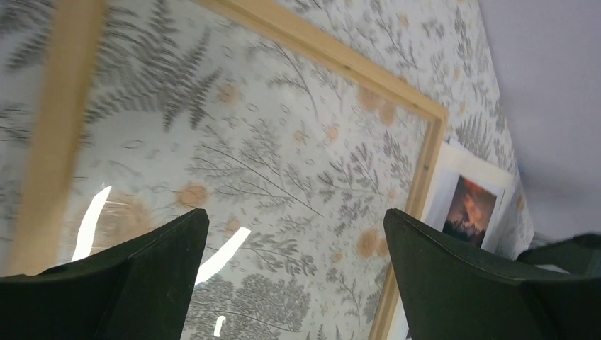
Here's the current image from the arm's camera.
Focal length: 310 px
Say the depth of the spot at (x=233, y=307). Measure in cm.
27.3 cm
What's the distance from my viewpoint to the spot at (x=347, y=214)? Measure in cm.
34.4 cm
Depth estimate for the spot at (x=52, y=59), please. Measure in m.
0.164 m
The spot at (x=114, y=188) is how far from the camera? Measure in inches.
7.7 in
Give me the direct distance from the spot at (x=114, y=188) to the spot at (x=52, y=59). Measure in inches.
3.1 in
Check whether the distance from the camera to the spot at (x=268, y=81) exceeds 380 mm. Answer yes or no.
No
